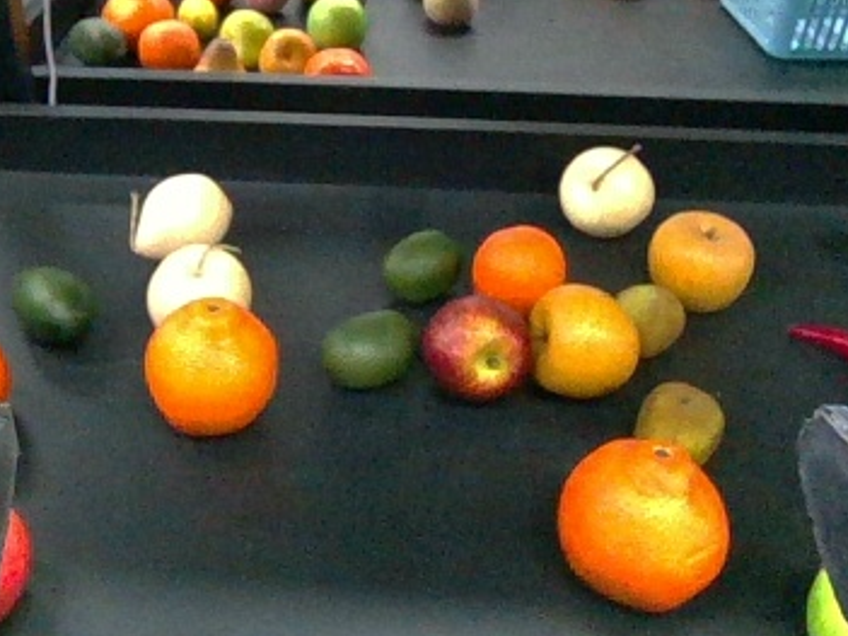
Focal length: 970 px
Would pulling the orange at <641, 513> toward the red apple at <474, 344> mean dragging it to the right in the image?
No
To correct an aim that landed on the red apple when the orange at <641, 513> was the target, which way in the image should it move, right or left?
Right
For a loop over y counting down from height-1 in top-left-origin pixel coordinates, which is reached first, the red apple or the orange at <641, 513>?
The orange
